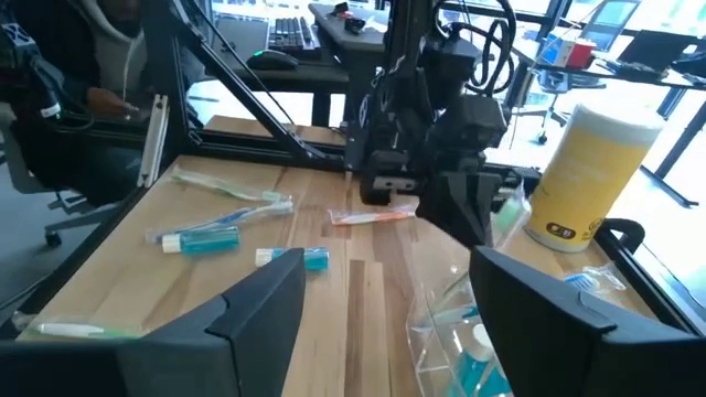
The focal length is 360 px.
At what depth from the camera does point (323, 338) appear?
1.245 ft

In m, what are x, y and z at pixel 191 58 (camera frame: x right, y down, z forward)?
(-0.280, -0.230, 0.583)

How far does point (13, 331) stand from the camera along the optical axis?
33.8cm

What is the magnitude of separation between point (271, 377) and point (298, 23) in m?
1.338

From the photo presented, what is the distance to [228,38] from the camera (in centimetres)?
103.1

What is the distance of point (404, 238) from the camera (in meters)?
0.532

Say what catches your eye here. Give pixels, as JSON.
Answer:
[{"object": "container", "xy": [458, 332]}]

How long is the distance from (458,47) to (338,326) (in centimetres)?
31.8

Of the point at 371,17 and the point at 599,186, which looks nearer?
the point at 599,186

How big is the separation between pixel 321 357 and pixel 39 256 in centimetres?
166.7

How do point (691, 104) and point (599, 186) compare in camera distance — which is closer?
point (599, 186)

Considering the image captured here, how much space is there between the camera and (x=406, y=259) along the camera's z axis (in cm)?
49.4

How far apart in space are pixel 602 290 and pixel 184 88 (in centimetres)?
71.1

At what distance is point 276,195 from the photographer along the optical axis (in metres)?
0.570

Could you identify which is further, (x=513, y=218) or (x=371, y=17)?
(x=371, y=17)

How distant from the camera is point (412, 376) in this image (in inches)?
14.04

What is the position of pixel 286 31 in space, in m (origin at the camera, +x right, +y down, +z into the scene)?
(-0.237, -0.531, 1.126)

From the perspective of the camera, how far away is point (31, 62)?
0.599 metres
